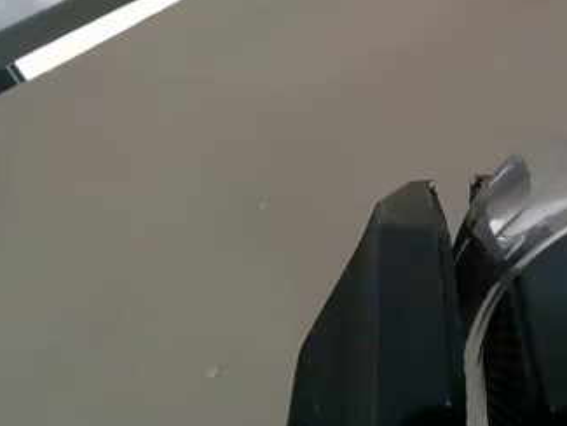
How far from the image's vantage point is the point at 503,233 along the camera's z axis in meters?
0.074

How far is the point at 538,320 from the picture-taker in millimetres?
66

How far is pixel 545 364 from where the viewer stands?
0.063m

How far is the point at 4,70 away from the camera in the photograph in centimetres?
62.3

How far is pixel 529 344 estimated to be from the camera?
65 millimetres

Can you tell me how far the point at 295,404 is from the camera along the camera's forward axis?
67 millimetres

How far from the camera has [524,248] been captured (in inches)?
2.83

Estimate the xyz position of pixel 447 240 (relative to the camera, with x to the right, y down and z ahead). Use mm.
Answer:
(18, 3, 73)

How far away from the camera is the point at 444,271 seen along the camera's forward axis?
0.230 ft

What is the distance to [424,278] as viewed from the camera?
2.72 inches
